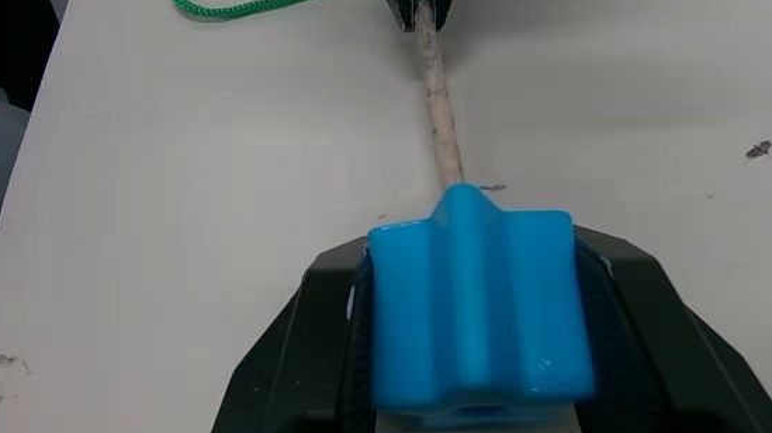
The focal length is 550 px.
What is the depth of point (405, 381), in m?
0.073
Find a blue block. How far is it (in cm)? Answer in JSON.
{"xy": [478, 335], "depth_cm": 7.0}
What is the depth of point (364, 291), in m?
0.075
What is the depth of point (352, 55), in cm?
12.9
